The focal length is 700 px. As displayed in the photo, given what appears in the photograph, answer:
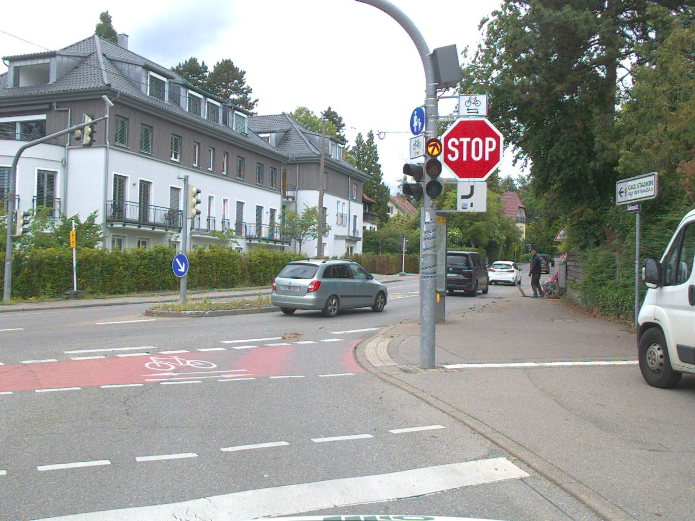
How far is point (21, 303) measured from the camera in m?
26.0

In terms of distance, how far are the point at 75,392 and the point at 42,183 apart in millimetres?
38216

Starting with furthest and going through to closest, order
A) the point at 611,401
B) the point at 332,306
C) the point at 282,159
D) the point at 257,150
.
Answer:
the point at 282,159 → the point at 257,150 → the point at 332,306 → the point at 611,401

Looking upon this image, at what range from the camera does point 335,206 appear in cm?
6439

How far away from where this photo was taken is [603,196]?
23.0 meters

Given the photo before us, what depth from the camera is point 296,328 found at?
15.5 meters

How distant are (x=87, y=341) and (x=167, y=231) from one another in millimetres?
27773

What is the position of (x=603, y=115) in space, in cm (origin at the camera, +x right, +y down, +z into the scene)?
(743, -403, 2043)

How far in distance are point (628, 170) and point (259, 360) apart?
9.81 meters

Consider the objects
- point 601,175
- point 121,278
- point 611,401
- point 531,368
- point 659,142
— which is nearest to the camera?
point 611,401

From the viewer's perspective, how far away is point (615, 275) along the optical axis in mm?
17905

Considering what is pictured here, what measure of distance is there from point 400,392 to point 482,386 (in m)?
1.12

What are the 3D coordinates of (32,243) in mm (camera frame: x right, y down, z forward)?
(-15151, -764, 33599)

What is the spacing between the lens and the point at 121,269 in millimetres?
29989

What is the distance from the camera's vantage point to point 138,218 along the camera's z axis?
127ft

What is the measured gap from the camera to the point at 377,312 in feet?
67.0

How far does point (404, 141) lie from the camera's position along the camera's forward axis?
10.3m

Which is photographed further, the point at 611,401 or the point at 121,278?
the point at 121,278

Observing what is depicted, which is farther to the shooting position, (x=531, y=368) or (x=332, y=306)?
(x=332, y=306)

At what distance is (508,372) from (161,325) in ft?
28.8

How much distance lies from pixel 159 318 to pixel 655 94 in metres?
12.6

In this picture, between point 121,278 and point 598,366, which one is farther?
point 121,278

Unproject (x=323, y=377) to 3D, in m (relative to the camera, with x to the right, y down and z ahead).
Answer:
(-0.31, 1.49, 9.36)
